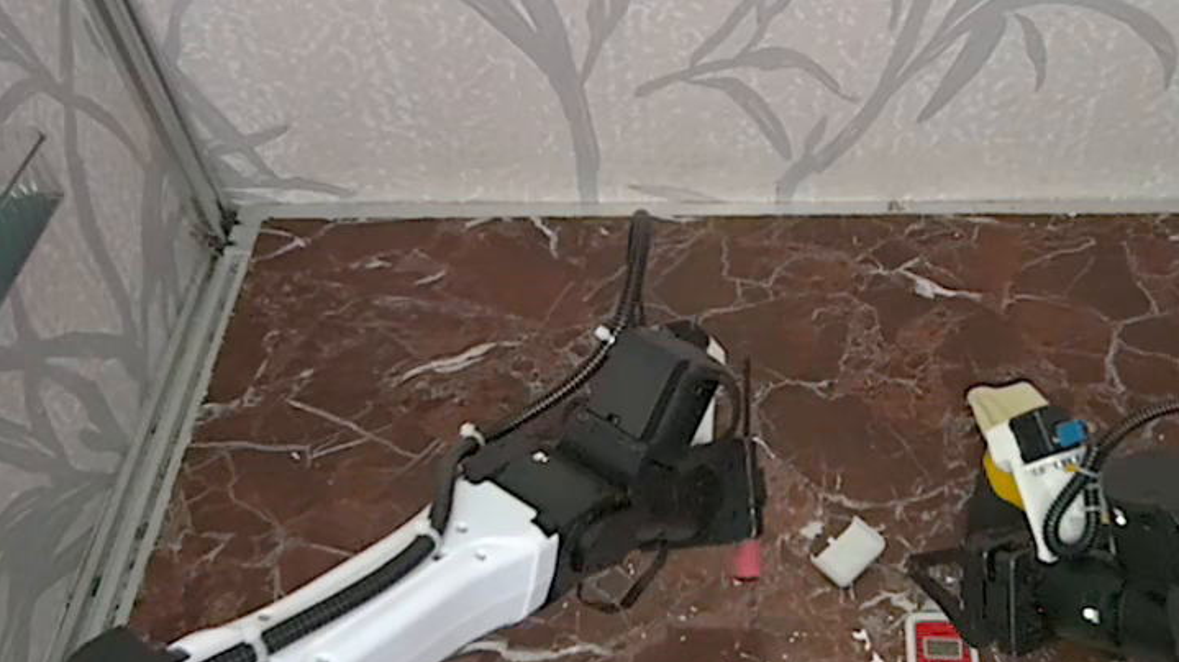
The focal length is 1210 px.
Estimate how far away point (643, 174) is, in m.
1.259
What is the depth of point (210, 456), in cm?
106.7
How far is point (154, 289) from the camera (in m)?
1.195
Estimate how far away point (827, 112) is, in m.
1.211
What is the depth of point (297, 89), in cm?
118.0
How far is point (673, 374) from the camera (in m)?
0.666
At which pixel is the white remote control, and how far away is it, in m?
(848, 556), 1.002 m
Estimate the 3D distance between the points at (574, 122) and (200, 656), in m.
0.813
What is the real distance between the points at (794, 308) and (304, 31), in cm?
52.8
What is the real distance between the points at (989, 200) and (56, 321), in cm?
89.7
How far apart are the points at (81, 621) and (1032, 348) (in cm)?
86.9
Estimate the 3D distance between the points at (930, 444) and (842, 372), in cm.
10.7
